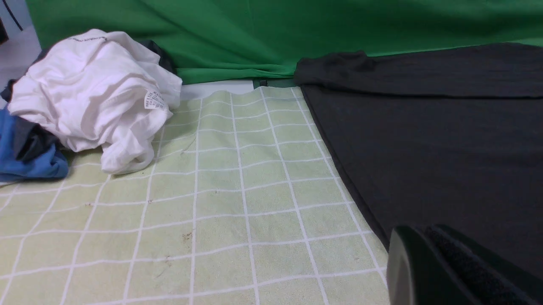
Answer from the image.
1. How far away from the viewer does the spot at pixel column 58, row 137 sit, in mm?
430 millimeters.
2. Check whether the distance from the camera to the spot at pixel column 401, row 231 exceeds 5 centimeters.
Yep.
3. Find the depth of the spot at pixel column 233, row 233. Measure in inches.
13.1 inches.
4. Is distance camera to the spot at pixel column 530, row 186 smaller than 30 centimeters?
Nope.
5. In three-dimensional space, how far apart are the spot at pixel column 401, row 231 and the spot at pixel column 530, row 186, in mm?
328 millimeters.
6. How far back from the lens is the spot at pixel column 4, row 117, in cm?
42.0 centimeters.
